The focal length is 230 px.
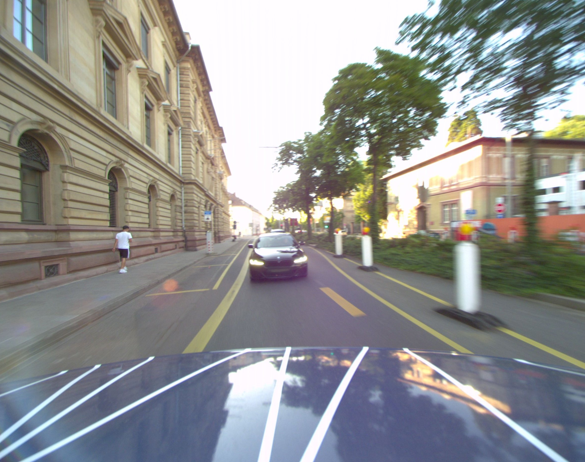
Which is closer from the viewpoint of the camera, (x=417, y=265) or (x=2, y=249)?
(x=2, y=249)

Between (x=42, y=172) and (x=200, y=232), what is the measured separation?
1379 cm

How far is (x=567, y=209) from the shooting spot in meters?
18.5

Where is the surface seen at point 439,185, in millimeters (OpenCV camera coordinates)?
(18403, -5710, 29039)

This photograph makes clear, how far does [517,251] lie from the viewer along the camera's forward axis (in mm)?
5936

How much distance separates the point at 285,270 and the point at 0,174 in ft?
23.2

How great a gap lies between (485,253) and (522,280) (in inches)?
94.9

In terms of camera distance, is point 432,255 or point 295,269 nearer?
point 295,269

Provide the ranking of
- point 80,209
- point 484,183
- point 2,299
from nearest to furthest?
point 2,299 → point 80,209 → point 484,183

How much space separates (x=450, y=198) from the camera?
27.5m

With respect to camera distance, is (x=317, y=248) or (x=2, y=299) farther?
(x=317, y=248)

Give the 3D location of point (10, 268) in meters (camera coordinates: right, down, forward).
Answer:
(-6.42, 0.85, 5.09)

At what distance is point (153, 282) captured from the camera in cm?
773

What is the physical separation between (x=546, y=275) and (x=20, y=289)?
457 inches

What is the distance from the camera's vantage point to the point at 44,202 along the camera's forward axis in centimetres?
663

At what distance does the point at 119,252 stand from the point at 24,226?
2.55 meters

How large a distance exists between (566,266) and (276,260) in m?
6.19

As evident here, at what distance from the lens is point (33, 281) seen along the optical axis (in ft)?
18.2

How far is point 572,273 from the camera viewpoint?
447 cm

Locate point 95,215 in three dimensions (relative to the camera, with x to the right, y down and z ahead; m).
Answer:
(-7.14, -0.54, 8.16)

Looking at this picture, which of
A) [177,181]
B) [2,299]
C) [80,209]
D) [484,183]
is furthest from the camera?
[484,183]

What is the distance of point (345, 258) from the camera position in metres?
12.2

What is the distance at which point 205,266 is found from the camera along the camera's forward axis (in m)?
11.7
